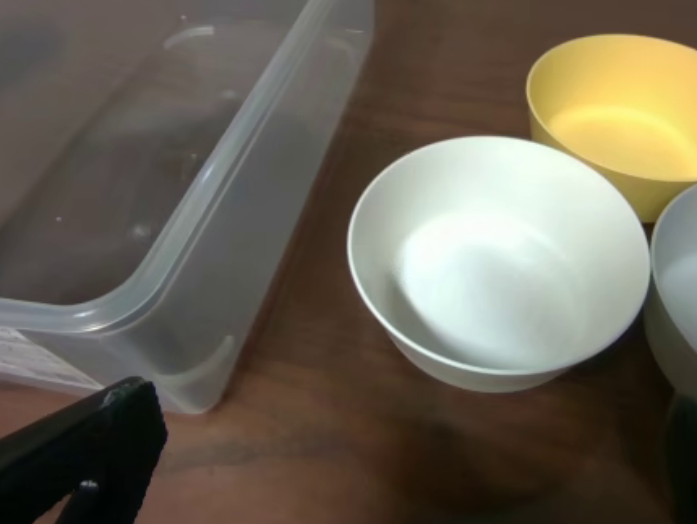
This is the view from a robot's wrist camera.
(1) how much left or right till im lined up with the bowl near (498, 245)
Measure in mm.
Solution: 45 right
(2) What's the z-distance of the container near (94, 219) from the camera? Measure in mm. Digits only.
Solution: 283
(3) Looking at the image, how far left or right of the fingertips is the container near (94, 219)? Measure in mm.
Solution: 170 left
(4) Quick check: fingertips to the bowl near (498, 245), along the approach axis, how far? Measure in mm. Digits only.
Solution: 164
